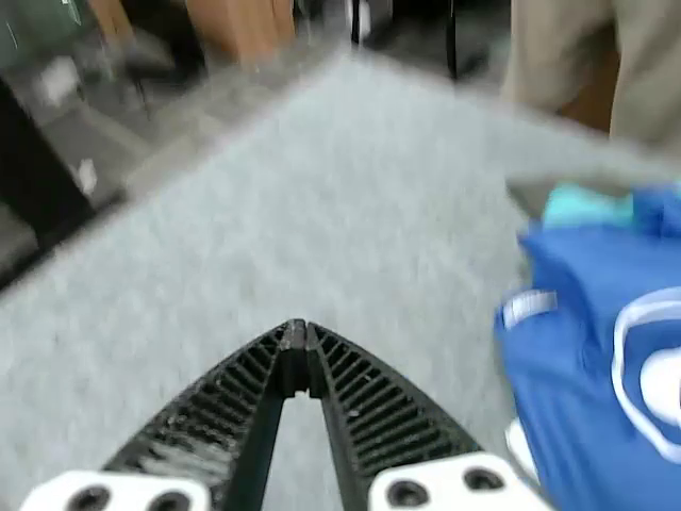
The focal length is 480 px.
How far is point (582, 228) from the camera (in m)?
0.320
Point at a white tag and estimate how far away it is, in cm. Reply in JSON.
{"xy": [533, 302], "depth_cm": 31.6}
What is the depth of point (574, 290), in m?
0.301
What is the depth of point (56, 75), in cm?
205.9
